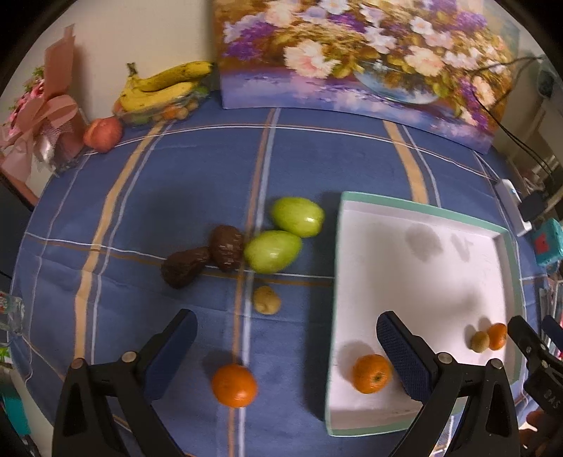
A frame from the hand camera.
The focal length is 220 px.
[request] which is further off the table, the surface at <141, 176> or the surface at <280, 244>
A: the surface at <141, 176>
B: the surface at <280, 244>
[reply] B
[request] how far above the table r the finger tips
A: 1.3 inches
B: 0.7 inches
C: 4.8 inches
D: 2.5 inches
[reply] D
